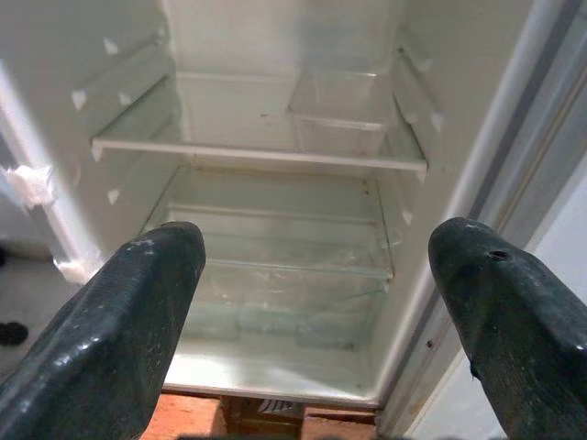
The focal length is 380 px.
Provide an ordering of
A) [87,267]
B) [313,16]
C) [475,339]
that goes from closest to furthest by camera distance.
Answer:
[475,339], [87,267], [313,16]

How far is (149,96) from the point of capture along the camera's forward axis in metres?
0.556

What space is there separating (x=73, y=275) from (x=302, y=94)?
412mm

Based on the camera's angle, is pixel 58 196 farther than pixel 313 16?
No

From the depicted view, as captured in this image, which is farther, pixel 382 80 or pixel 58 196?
pixel 382 80

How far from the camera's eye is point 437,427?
0.476 meters

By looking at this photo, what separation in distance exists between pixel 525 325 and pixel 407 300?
400 millimetres

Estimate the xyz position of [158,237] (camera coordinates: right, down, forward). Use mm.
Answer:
(-29, 3, 79)

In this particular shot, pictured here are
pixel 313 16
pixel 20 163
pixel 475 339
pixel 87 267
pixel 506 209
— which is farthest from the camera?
pixel 313 16

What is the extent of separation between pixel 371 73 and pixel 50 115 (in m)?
0.431

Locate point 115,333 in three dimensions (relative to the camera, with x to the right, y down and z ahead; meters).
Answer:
(-0.027, 0.017, 0.057)

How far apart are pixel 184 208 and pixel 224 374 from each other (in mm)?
289

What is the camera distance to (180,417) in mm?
627

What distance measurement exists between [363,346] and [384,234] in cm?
21.7

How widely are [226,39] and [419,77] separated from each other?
0.303 metres

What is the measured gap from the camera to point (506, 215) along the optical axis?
276 mm

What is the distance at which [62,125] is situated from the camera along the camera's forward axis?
38.8 cm

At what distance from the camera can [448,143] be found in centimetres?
33.9

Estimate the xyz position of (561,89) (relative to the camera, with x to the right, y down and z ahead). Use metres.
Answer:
(0.158, -0.078, 0.217)

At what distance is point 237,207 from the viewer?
649 mm

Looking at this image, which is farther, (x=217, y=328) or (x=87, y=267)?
(x=217, y=328)

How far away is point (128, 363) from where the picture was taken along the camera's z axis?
0.061 m

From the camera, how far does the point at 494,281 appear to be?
7.2cm
